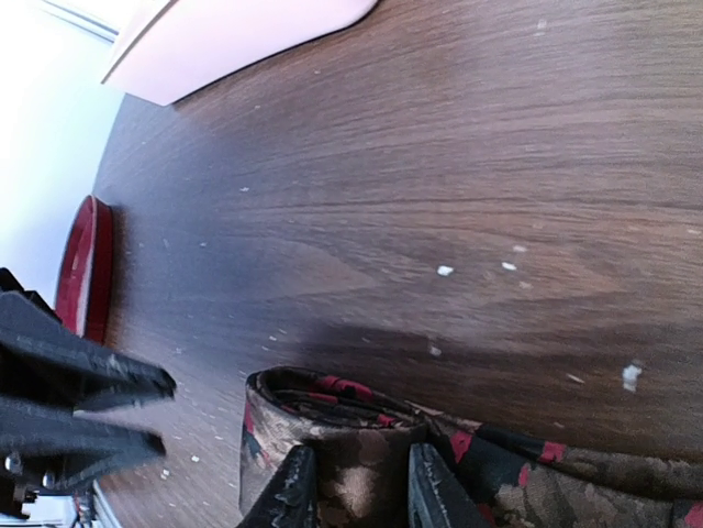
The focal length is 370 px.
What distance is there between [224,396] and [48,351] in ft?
0.31

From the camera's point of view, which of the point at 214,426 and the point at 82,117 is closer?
the point at 214,426

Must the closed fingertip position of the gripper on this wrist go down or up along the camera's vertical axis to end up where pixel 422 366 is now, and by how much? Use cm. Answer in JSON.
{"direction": "up", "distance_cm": 2.1}

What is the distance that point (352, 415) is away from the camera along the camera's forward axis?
0.332ft

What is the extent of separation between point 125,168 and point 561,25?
471 millimetres

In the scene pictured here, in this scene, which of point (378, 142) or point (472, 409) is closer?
point (472, 409)

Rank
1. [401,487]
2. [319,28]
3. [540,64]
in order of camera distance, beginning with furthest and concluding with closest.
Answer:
[319,28], [540,64], [401,487]

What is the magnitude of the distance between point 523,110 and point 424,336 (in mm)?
84

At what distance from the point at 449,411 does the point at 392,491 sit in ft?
0.11

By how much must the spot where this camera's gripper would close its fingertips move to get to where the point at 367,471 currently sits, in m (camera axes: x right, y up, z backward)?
(0.001, 0.002, 0.008)

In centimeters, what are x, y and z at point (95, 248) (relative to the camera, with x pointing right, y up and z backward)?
(-27.7, 1.5, -32.9)

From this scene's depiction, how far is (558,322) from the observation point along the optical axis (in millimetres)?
94

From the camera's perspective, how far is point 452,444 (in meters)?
0.10

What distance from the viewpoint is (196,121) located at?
0.28 metres

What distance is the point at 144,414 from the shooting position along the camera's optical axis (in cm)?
24.0

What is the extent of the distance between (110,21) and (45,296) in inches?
21.81

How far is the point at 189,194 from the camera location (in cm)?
24.9

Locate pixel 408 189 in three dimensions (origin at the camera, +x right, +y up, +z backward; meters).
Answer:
(0.019, 0.026, -0.135)

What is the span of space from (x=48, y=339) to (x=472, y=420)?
14.8 centimetres

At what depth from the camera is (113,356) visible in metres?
0.11

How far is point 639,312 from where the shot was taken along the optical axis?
0.08m

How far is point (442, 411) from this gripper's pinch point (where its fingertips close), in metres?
0.03

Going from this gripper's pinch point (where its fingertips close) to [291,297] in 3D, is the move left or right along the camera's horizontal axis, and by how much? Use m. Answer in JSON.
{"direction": "left", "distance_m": 0.030}

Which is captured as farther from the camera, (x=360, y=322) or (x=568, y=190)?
(x=360, y=322)

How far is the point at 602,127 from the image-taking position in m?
0.09

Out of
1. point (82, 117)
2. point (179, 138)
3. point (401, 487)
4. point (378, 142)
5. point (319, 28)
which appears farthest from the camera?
point (82, 117)

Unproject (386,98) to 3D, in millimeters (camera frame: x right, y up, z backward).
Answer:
(13, 71, -151)
